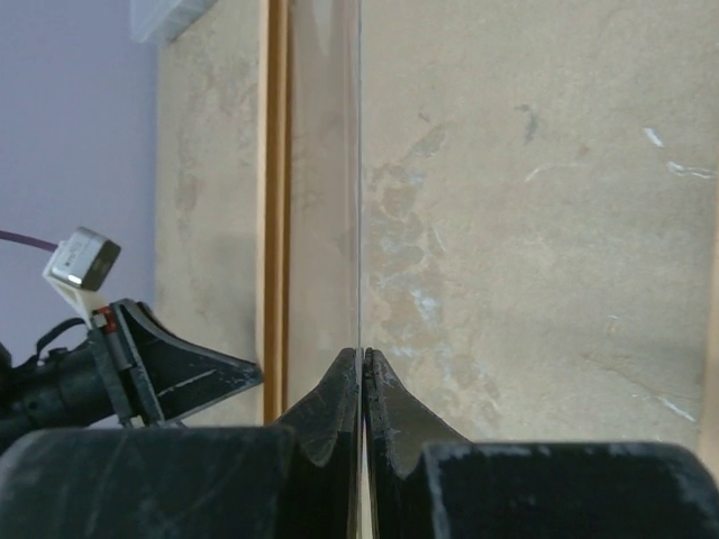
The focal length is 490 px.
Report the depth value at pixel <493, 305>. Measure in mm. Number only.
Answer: 235
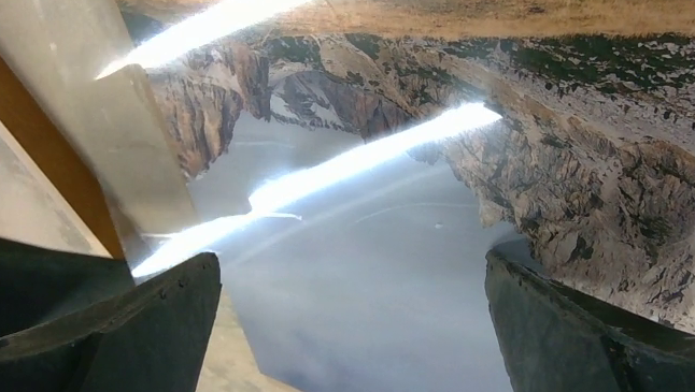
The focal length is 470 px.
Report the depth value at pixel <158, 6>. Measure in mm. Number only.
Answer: 157
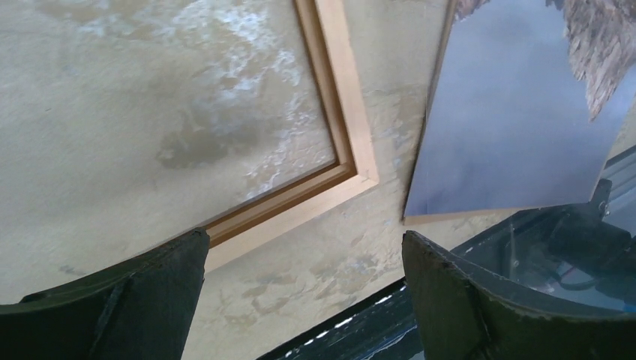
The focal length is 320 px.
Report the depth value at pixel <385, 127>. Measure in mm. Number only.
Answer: 236
